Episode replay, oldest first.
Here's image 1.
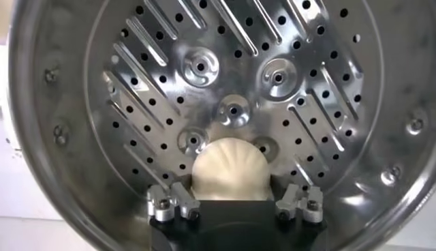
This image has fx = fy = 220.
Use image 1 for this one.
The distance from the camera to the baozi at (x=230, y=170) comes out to 226 mm.
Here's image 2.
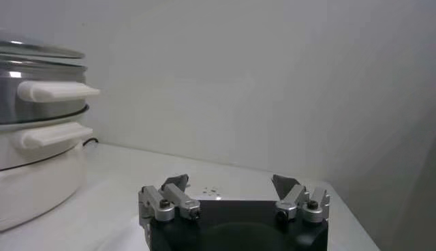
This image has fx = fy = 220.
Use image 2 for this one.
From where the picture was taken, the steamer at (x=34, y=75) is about 272 mm away.
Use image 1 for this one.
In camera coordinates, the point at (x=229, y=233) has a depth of 132 mm.
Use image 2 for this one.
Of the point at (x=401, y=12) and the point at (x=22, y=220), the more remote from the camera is the point at (x=401, y=12).
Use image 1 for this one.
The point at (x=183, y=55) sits 203 mm from the camera.
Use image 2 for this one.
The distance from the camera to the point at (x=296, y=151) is 583 mm.
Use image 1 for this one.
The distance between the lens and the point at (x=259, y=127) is 224 mm.
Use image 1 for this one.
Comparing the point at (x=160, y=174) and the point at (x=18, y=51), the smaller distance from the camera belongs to the point at (x=18, y=51).
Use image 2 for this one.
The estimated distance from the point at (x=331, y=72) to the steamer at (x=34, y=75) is 563 mm.
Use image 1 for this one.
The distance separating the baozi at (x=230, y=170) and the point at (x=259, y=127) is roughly 52 mm.
